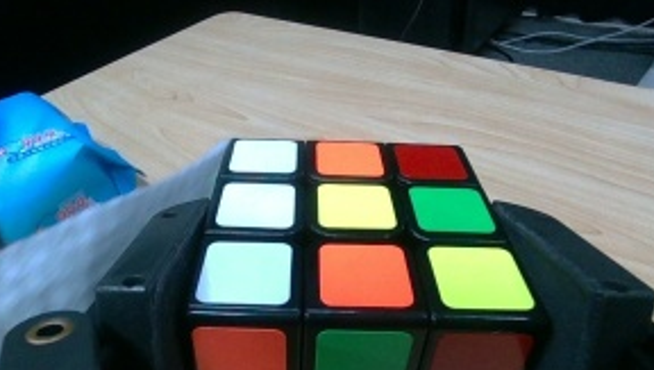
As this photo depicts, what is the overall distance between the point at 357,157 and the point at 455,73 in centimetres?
39.1

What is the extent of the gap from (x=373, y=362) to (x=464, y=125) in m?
0.338

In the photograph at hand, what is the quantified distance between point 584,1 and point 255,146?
2190 mm

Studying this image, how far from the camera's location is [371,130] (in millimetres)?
393

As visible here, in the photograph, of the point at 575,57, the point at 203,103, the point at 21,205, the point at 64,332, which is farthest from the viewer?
the point at 575,57

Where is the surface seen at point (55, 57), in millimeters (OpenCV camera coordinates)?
(-495, -232, 884)

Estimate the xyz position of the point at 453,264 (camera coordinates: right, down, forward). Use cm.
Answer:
(1.9, 1.2, 7.5)

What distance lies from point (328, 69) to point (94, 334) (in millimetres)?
456

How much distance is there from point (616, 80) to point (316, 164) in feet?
5.962

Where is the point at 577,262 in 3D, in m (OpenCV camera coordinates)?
(0.034, 0.011, 0.069)

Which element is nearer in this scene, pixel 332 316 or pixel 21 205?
pixel 332 316

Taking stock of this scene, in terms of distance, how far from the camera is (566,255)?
0.233ft

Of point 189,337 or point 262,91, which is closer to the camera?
point 189,337

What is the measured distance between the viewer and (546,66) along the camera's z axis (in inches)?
68.69

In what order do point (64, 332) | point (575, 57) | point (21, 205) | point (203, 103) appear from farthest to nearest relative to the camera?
point (575, 57) > point (203, 103) > point (21, 205) > point (64, 332)

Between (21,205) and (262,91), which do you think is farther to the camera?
(262,91)

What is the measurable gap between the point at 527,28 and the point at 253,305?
217.5cm

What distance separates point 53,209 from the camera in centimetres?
28.6

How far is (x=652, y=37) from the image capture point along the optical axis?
1782 mm

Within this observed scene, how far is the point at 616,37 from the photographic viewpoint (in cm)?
183.0

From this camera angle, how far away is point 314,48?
0.538 m

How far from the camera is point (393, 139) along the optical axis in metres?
0.380

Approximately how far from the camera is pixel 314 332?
6.7 cm
